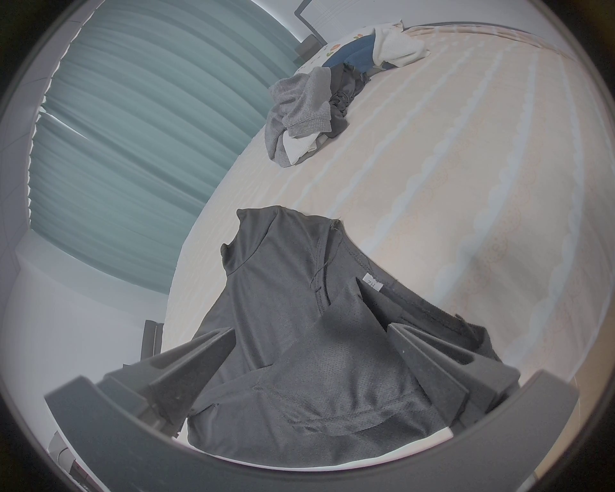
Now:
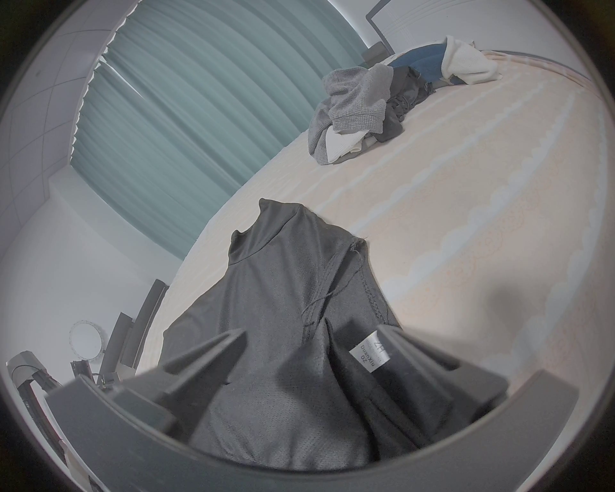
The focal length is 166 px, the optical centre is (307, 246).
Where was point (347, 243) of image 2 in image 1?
[327, 225]
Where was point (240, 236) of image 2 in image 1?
[228, 248]
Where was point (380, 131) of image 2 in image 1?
[329, 130]
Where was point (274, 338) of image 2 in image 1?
[294, 312]
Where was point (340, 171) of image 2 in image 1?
[303, 170]
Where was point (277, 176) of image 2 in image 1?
[242, 185]
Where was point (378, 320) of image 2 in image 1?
[364, 269]
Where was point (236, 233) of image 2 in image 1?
[224, 246]
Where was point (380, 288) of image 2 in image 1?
[359, 248]
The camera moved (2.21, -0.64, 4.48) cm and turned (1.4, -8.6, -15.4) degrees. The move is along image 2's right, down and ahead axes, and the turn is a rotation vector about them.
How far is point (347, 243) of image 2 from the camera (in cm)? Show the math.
Same point in image 1: (327, 225)
Lens distortion: small
Without the rotation = (327, 225) rotated by (-1.4, 8.6, 15.4) degrees = (357, 238)
Parallax in x = 357 - 347 = 10 px
Pixels from centre = 357 - 307 = 50 px
Depth = (focal length × move right - pixels from centre × move ahead) / parallax = (166 × 2.21 - 50 × 4.48) / 10 = (366.86 - 224) / 10 = 142.86 / 10 = 14.3 cm
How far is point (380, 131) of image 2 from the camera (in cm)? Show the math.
Same point in image 1: (329, 130)
Lens distortion: too large to triangulate
Depth by eye ≈ 20.6 cm
